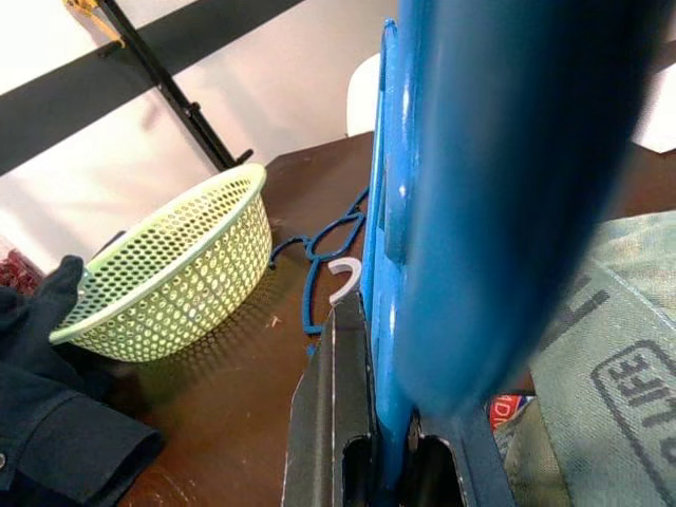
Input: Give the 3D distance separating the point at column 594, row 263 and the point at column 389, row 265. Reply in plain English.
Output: Roughly 21.9 centimeters.
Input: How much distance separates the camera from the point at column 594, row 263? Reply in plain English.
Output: Approximately 23.4 centimeters.
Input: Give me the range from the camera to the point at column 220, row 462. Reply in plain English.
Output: I'd estimate 26.7 centimeters.
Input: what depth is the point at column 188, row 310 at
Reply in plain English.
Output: Depth: 39.1 centimeters.
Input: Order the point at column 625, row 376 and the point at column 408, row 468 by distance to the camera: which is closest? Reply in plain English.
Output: The point at column 408, row 468 is in front.
